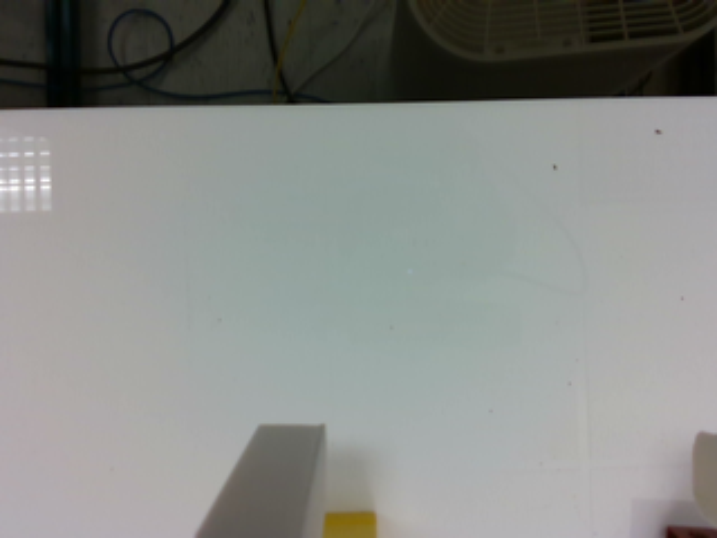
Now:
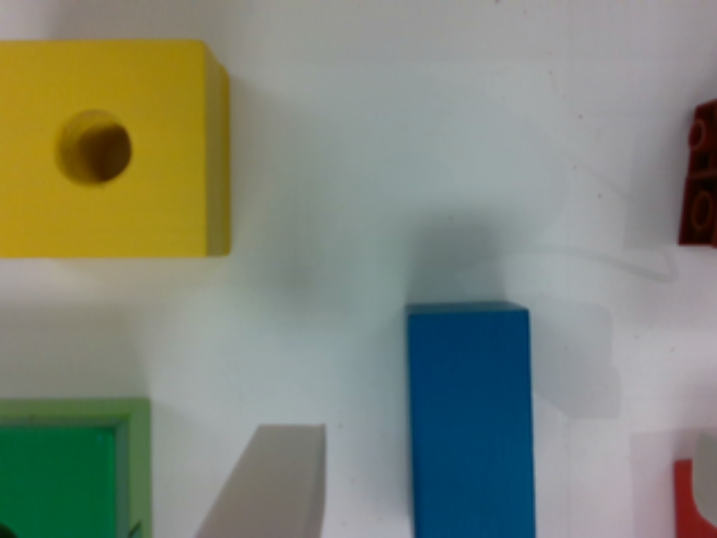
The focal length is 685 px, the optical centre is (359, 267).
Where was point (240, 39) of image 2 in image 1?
[379, 491]
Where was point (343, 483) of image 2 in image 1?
out of view
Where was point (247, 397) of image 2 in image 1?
out of view
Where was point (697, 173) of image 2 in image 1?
out of view
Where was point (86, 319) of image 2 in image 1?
out of view
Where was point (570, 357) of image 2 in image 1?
out of view
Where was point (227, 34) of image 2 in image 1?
[371, 489]
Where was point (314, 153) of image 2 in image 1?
out of view
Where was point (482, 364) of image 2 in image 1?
out of view
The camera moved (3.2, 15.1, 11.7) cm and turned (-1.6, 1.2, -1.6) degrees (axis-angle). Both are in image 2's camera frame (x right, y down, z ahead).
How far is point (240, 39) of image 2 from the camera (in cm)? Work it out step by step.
Match in image 1: (379, 491)
Lens distortion: small
Without the rotation = (379, 491) rotated by (1.6, -1.2, 1.6) degrees = (359, 470)
Disparity in y = 470 - 39 = 431 px
Pixels from centre = 470 - 267 = 203 px
Depth = (focal length * move down - pixels from centre * move ahead) / disparity = (685 * 15.1 - 203 * 11.7) / 431 = (10343.5 - 2375.1) / 431 = 7968.4 / 431 = 18.5 cm
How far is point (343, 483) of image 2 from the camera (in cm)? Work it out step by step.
Match in image 1: out of view, so can't triangulate
Depth ≈ 19.0 cm
